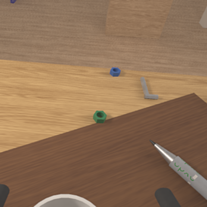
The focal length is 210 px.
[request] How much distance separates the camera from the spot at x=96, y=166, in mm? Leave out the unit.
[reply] 286
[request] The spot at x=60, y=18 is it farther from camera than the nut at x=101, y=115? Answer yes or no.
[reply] yes
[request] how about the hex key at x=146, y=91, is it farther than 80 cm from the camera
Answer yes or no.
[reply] no
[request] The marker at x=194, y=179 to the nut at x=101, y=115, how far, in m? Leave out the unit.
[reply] 0.157
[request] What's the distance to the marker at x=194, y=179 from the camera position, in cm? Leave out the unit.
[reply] 28.0
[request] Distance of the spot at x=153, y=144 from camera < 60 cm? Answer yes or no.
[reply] yes
